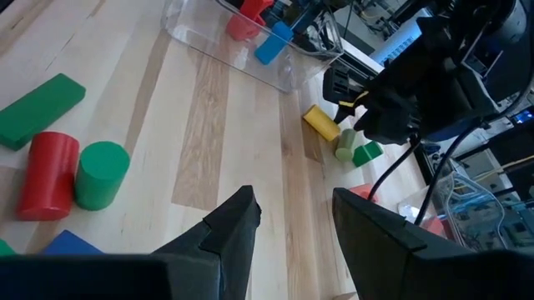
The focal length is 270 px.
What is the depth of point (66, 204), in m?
0.189
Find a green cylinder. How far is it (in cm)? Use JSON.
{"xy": [104, 158], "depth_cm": 18.2}
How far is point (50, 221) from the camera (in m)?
0.195
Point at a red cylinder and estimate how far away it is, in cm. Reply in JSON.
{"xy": [47, 197], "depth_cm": 18.0}
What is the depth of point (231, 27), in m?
0.372
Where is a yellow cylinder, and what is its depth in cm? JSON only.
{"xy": [315, 117], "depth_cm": 43.6}
